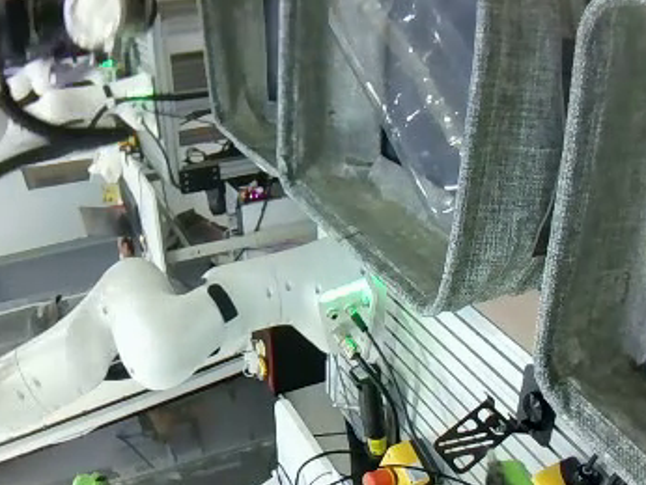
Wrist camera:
**Question:** Report the depth value at the basket seen at (618, 217). In m, please. Digits only.
**Answer:** 0.341

**Question:** How much distance separates the camera from the spot at (288, 304) (m)? Digits only.
**Answer:** 0.992

**Question:** Report the depth value at the spot at (589, 198). In m, please. Digits only.
**Answer:** 0.319

**Question:** Let me know the depth of the spot at (284, 420). In m, please. Digits only.
**Answer:** 1.254

**Question:** Estimate the distance between the camera and the spot at (602, 69). In m, please. Digits only.
**Answer:** 0.286

**Question:** What's the distance to the spot at (139, 150) from the camera position (m)? Digits only.
**Answer:** 2.522

